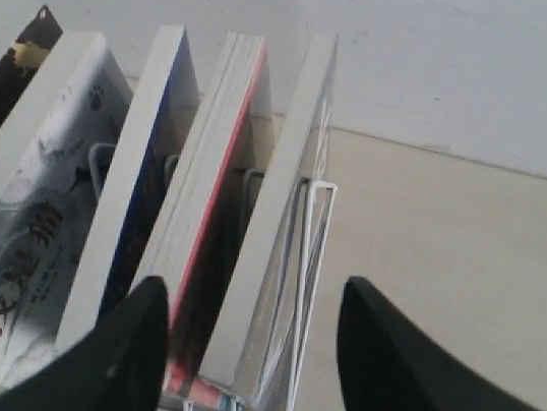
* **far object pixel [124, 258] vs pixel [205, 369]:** Pixel [124, 258]
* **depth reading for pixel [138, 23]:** 396 mm
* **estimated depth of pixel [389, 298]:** 365 mm
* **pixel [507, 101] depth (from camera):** 340 mm
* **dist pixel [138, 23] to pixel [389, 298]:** 287 mm
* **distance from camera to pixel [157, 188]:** 219 mm
